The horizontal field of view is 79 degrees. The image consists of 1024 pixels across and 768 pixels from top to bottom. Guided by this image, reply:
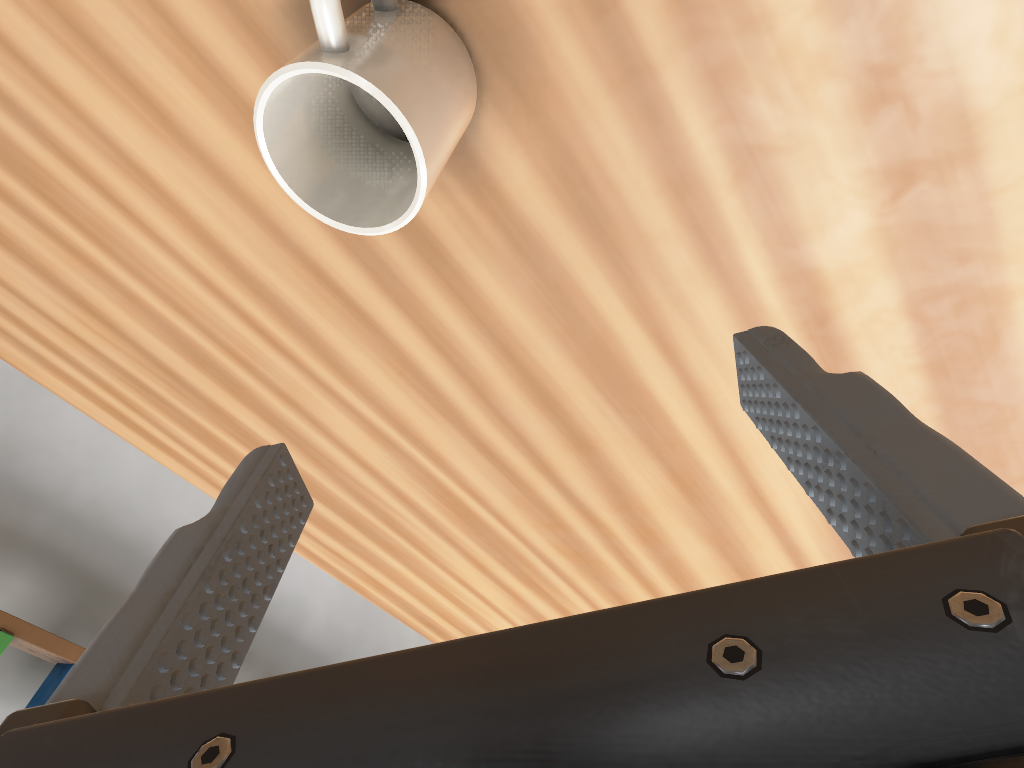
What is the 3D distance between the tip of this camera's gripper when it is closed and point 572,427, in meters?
0.338

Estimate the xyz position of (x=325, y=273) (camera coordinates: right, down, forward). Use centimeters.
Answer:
(-13.0, -7.7, 42.9)

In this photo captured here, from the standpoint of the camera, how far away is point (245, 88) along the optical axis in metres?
0.338

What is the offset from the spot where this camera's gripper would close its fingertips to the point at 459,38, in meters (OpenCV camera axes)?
(-0.024, -0.170, 0.133)

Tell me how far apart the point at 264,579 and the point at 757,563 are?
1.740ft

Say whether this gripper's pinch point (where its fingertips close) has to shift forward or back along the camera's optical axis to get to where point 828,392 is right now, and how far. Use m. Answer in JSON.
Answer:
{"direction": "back", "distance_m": 0.043}

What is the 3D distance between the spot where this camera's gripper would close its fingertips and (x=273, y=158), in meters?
0.189

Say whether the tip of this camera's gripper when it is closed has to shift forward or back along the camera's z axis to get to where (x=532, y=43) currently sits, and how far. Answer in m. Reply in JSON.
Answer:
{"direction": "forward", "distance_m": 0.131}

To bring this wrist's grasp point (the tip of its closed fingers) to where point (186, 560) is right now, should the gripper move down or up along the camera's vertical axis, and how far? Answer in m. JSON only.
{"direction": "down", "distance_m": 0.023}

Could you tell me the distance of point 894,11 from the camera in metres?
0.241

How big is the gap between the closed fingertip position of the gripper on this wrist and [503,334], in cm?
28.0

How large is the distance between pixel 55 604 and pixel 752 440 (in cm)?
200.6

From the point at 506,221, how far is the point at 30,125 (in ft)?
1.043

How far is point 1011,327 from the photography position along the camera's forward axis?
0.327 m

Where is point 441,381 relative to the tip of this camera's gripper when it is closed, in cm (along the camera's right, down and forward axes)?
(-5.5, -1.2, 33.3)

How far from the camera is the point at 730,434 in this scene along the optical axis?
1.460 ft

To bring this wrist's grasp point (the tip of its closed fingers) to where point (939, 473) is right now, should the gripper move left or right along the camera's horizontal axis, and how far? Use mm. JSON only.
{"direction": "right", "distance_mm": 59}

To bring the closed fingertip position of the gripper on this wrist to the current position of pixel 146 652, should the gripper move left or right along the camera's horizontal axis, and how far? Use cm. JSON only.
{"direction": "left", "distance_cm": 5.6}

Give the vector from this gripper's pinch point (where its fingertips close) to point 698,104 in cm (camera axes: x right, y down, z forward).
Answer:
(8.6, -13.8, 13.2)

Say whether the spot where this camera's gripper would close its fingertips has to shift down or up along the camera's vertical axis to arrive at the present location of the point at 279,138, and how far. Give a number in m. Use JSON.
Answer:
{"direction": "up", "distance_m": 0.117}
